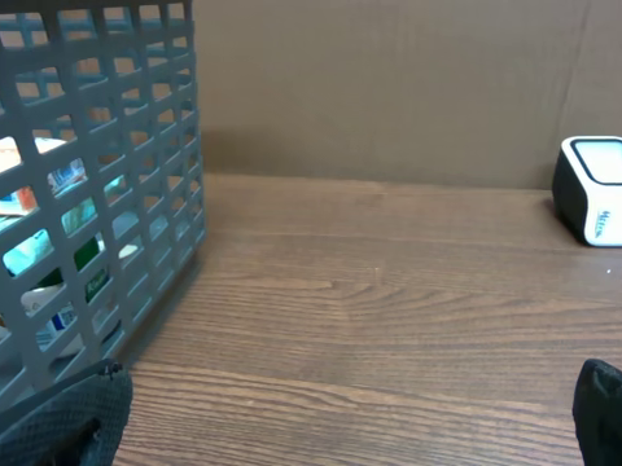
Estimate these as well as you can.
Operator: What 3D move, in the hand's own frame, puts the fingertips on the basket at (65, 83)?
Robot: 140 mm left, 49 mm up and 149 mm forward, relative to the hand.
